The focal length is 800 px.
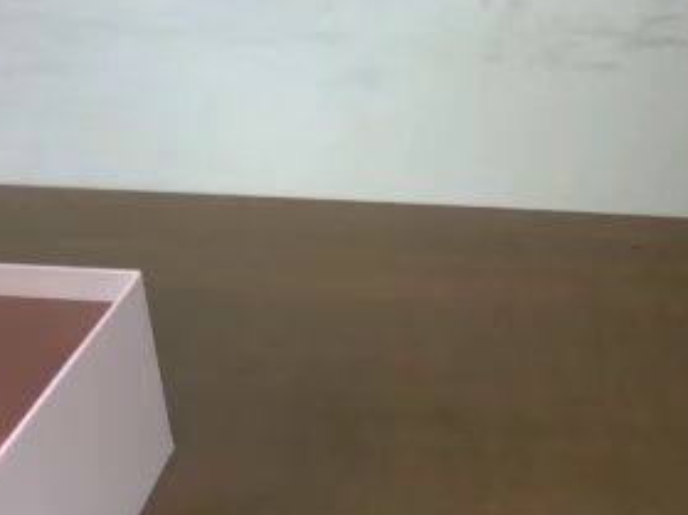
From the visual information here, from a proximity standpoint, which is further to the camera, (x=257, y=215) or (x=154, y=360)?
(x=257, y=215)

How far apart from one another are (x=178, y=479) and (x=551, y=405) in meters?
0.183

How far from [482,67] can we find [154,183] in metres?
0.275

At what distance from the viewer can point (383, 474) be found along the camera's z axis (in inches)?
14.15

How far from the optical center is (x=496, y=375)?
0.425 metres

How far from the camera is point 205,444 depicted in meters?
0.385

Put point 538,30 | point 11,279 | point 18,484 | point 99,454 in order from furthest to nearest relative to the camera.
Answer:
1. point 538,30
2. point 11,279
3. point 99,454
4. point 18,484

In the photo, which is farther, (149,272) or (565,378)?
(149,272)

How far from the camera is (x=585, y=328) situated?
0.464 meters

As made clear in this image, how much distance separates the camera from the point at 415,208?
63.1 cm

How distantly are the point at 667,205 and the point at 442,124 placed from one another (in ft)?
0.614

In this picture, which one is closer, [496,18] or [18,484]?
[18,484]

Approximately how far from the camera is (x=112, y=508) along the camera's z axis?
323 millimetres

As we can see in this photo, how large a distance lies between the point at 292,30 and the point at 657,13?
0.844 ft

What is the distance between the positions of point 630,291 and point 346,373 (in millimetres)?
201

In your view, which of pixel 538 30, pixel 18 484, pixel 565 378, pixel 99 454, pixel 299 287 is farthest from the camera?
pixel 538 30

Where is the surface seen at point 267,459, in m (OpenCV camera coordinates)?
(-0.034, 0.093, 0.373)

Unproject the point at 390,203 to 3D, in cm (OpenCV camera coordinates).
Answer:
(3.9, -4.3, 64.0)

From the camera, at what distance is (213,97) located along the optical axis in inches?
24.55

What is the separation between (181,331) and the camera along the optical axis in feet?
1.568

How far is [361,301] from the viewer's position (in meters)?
0.501

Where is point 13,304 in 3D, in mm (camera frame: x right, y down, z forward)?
(-140, 21, 369)

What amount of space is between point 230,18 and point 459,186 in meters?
0.206
